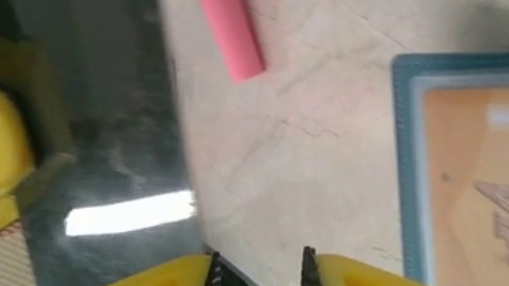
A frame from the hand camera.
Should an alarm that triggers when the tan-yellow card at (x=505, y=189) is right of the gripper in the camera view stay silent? no
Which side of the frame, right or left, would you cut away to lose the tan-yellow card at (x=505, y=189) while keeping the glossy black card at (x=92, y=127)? right
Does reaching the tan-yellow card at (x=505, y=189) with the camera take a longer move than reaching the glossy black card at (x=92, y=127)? yes
